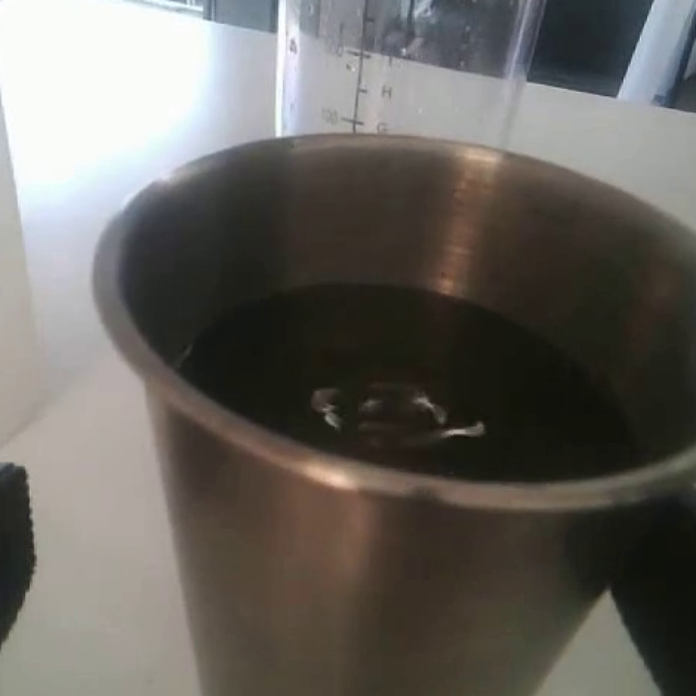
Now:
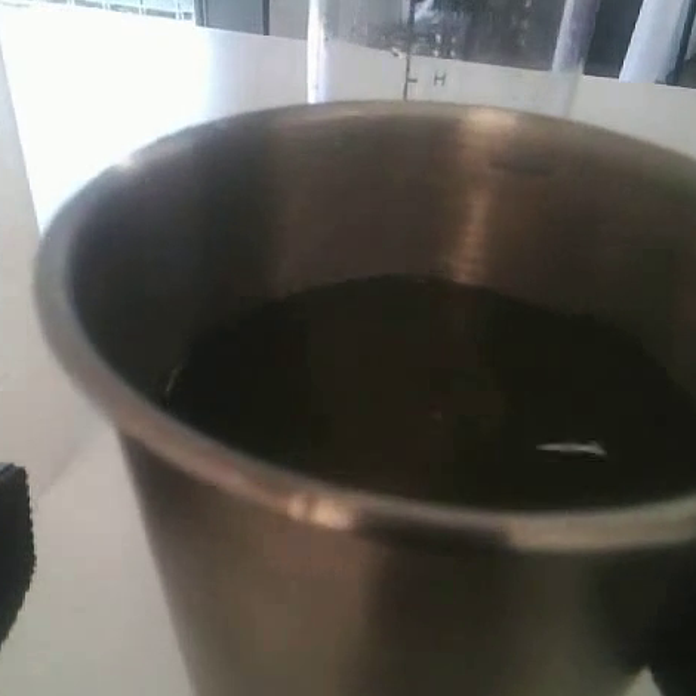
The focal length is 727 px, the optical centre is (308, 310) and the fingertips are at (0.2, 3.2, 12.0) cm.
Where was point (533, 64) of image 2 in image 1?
[486, 79]
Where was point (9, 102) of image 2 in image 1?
out of view
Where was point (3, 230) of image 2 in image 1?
out of view
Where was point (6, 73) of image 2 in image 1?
out of view
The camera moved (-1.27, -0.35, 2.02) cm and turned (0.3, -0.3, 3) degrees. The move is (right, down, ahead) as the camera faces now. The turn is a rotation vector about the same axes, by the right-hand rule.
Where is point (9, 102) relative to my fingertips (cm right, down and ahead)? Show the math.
In image 1: out of view, so can't triangulate
Depth ~ 16.8 cm
Right of the camera = (x - centre x) * depth / focal length = (9 - 308) * 16.8 / 727 = -6.9 cm
Down from the camera = (y - centre y) * depth / focal length = (102 - 310) * 16.8 / 727 = -4.8 cm
Offset = (right, down, depth) - fingertips = (-6.9, -4.8, 16.8) - (0.2, 3.2, 12.0) = (-7.1, -8.0, 4.8) cm
Between the fingers? no
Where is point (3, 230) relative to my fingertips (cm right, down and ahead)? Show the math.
In image 1: out of view, so can't triangulate
Depth ~ 17.1 cm
Right of the camera = (x - centre x) * depth / focal length = (3 - 308) * 17.1 / 727 = -7.2 cm
Down from the camera = (y - centre y) * depth / focal length = (230 - 310) * 17.1 / 727 = -1.9 cm
Offset = (right, down, depth) - fingertips = (-7.2, -1.9, 17.1) - (0.2, 3.2, 12.0) = (-7.4, -5.1, 5.1) cm
Between the fingers? no
